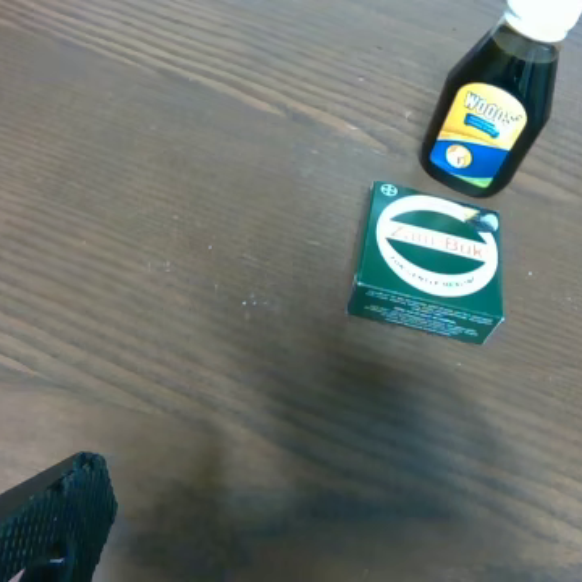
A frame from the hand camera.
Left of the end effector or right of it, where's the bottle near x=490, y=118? right
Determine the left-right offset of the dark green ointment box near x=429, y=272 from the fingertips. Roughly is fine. right 4 cm
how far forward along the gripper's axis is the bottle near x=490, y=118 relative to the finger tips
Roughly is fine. 19 cm
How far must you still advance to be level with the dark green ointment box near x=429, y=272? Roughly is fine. 13 cm
